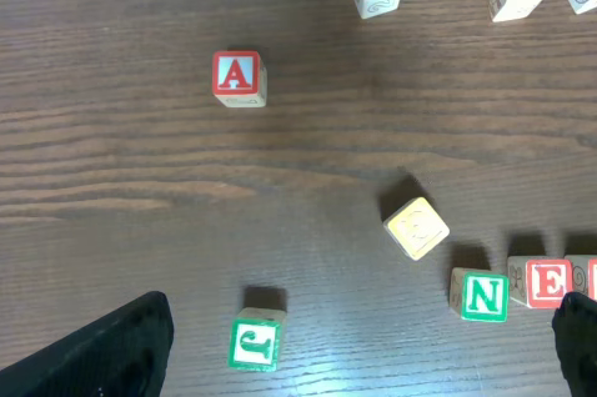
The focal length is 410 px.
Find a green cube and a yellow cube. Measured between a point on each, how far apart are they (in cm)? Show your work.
Green cube: pixel (255, 343), depth ≈ 24.8 cm
Yellow cube: pixel (416, 225), depth ≈ 26.1 cm
Offset in the image plane ≈ 12.3 cm
Depth offset = 26.1 - 24.8 = 1.3 cm
Straight-line distance = sqrt(offset in the image plane^2 + depth offset^2) = sqrt(12.3^2 + 1.3^2) = 12.4 cm
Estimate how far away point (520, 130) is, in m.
0.302
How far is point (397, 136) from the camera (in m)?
0.297
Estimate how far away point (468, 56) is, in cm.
30.7
